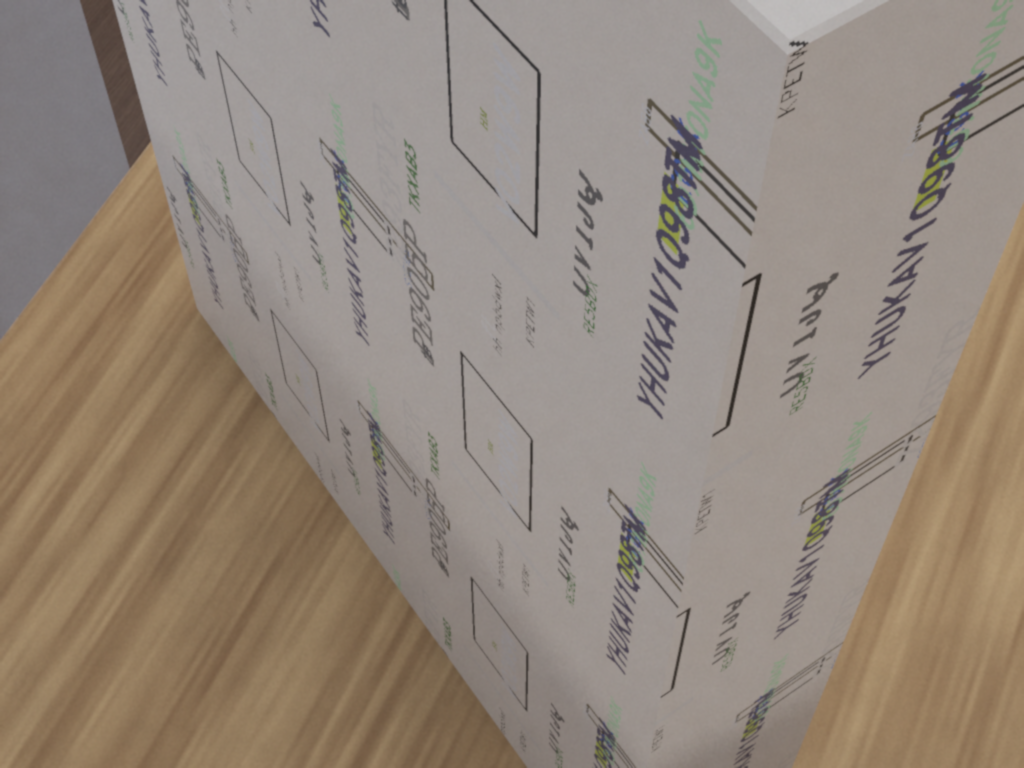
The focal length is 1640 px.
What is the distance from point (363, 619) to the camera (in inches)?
16.64

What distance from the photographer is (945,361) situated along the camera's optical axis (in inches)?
9.55

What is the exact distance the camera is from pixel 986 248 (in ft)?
0.719

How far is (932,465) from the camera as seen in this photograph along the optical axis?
1.469ft

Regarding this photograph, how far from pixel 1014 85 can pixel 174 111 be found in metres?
0.234

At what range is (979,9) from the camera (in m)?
0.168

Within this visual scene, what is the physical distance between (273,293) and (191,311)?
3.98 inches

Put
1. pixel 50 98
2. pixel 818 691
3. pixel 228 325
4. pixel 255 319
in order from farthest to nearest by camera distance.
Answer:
pixel 50 98, pixel 228 325, pixel 255 319, pixel 818 691

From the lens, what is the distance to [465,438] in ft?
1.002

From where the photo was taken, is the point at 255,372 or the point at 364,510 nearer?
the point at 364,510

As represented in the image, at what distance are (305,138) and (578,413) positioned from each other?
85 millimetres

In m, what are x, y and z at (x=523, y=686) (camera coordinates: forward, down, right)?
(0.362, 0.067, 0.003)

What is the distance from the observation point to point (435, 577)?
0.384 metres

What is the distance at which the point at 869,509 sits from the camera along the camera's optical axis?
10.81 inches

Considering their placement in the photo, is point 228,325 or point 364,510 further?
point 228,325

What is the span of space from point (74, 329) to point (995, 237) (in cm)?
31.8

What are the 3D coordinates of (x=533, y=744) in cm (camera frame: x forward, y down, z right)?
(38.2, 8.4, 0.5)

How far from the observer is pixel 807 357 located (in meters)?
0.209

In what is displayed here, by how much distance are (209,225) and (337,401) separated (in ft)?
0.198

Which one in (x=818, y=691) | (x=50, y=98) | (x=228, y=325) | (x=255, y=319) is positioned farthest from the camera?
(x=50, y=98)

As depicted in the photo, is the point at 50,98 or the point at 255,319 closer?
the point at 255,319

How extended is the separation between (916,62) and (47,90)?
87.1 cm

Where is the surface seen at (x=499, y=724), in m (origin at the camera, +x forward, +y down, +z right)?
(0.403, 0.084, -0.003)
